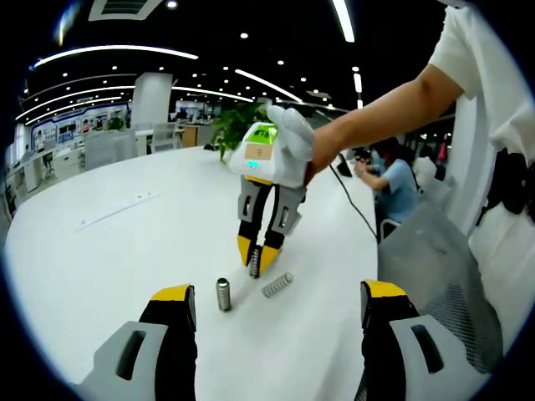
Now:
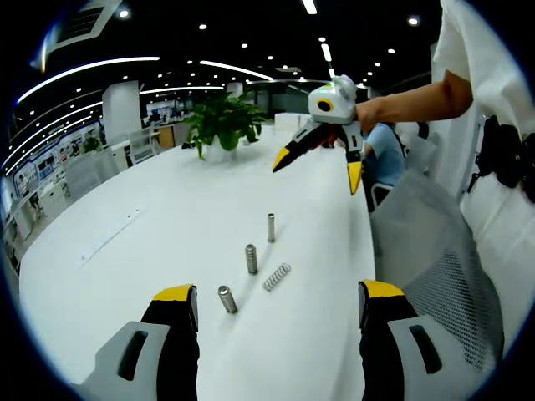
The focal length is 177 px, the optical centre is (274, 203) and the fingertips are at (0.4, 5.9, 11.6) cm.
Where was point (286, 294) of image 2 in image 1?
[286, 302]
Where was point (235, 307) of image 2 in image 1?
[231, 305]
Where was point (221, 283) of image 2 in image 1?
[221, 276]
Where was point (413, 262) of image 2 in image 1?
[415, 295]
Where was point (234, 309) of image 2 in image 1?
[229, 307]
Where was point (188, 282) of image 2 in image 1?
[186, 281]
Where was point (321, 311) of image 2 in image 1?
[318, 325]
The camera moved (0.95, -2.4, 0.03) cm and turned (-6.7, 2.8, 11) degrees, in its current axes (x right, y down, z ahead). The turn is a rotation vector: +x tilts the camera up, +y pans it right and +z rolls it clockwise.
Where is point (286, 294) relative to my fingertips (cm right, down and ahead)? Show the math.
Match in image 1: (286, 302)
Lens distortion: too large to triangulate
Depth: about 23.7 cm
Right of the camera: about 1.8 cm
Down from the camera: about 13.3 cm
From the fingertips = (right, down, depth) - fingertips = (1.8, 13.3, 23.7) - (0.4, 5.9, 11.6) = (1.4, 7.4, 12.1) cm
Between the fingers? no
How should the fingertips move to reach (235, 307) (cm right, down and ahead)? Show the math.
Match in image 1: (231, 305)
Lens distortion: noticeable, but triangulation still works here
With the camera's turn undone = (231, 305) rotated by (6.7, -2.8, -11) degrees = (242, 287)
Shift in y = 287 - 307 = -20 px
Pixels from centre = 287 - 203 = 84 px
Depth = (focal length * move down - pixels from centre * move ahead) / shift = (177 * (-2.4) - 84 * 0.03) / (-20) = (-424.8 - 2.52) / (-20) = -427.32 / (-20) = 21.4 cm
Right of the camera: about -5.5 cm
Down from the camera: about 14.5 cm
From the fingertips = (right, down, depth) - fingertips = (-5.5, 14.5, 21.4) - (0.4, 5.9, 11.6) = (-5.9, 8.6, 9.8) cm
Between the fingers? no
